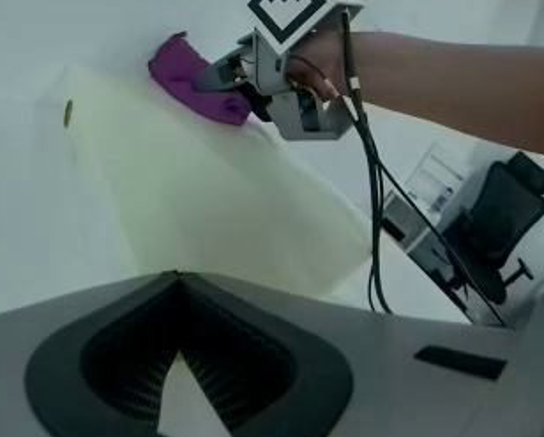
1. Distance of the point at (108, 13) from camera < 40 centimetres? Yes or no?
yes
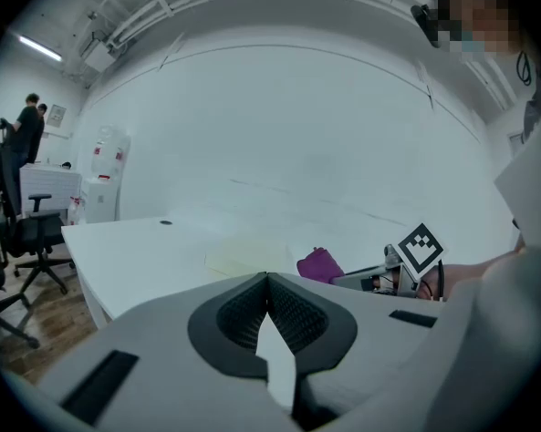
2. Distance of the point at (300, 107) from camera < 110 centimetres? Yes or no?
yes
